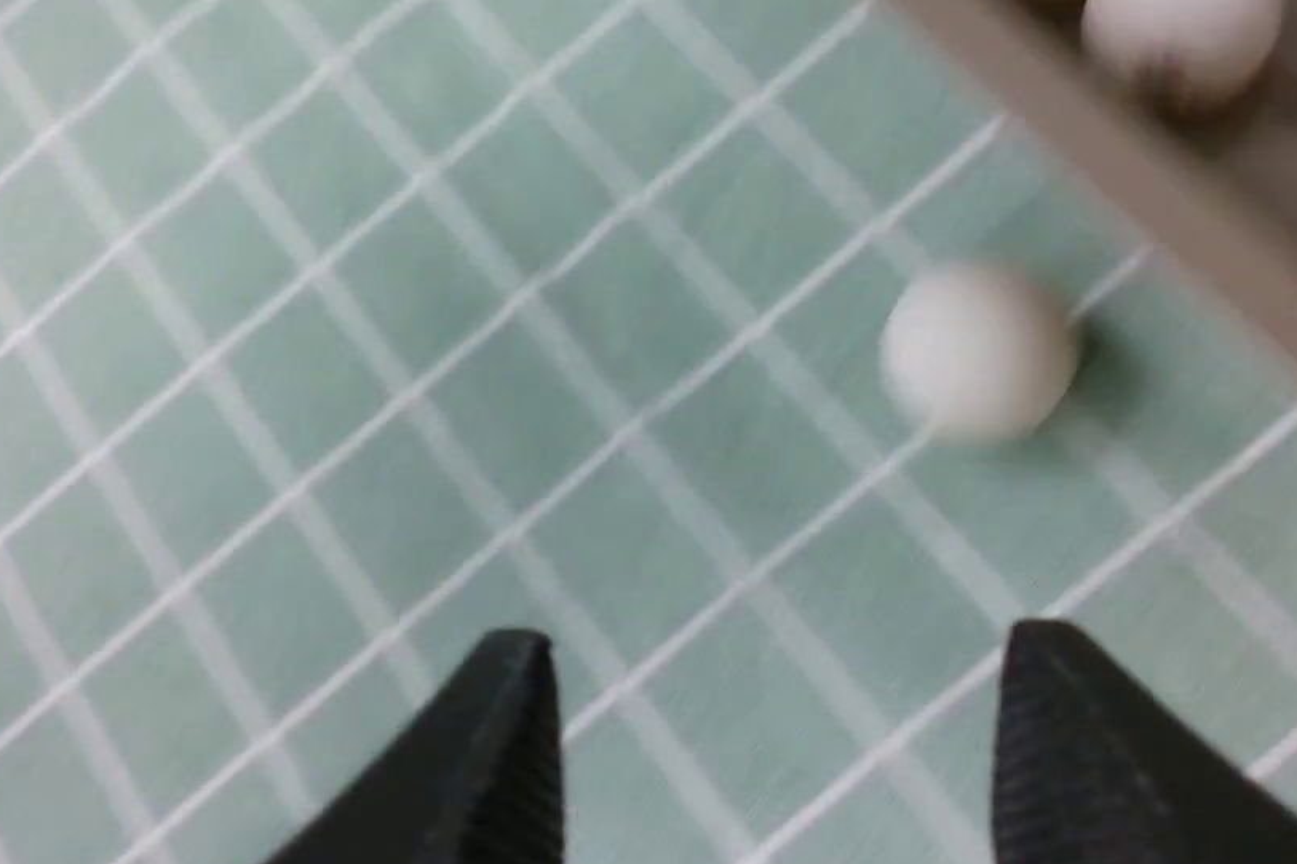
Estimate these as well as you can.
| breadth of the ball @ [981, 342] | 4.1 cm |
